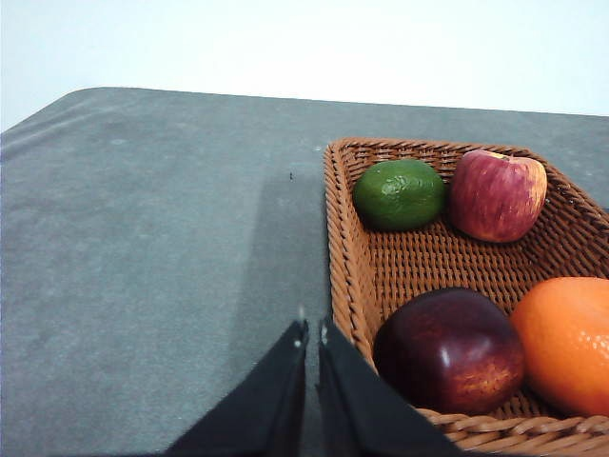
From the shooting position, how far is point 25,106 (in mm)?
721

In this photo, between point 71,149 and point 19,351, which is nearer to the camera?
point 19,351

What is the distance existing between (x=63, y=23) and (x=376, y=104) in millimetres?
498

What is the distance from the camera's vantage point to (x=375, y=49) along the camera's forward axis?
2.224 ft

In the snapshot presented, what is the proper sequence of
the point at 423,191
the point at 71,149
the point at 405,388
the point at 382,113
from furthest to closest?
1. the point at 382,113
2. the point at 71,149
3. the point at 423,191
4. the point at 405,388

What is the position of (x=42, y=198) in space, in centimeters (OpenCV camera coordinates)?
(-25.1, -2.7, 39.8)

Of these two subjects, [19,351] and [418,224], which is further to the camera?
[418,224]

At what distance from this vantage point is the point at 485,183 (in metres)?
0.326

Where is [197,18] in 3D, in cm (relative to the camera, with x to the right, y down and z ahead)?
(-17.9, -31.4, 65.2)

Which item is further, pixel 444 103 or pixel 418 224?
pixel 444 103

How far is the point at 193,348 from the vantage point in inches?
10.39

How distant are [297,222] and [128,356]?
18.3 centimetres

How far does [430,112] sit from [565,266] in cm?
44.0

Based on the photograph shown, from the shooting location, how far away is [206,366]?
25.4 centimetres

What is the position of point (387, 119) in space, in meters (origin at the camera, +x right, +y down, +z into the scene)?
(0.108, -0.165, 0.660)

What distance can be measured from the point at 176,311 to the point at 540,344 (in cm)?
21.7

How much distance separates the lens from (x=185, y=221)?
382 mm

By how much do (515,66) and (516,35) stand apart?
0.152 ft

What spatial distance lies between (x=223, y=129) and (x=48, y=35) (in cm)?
34.2

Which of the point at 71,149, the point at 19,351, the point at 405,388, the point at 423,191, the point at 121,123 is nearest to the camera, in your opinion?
the point at 405,388

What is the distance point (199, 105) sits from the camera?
0.662 meters

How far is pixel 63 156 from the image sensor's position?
1.557 feet

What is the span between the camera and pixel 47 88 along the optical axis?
0.706m
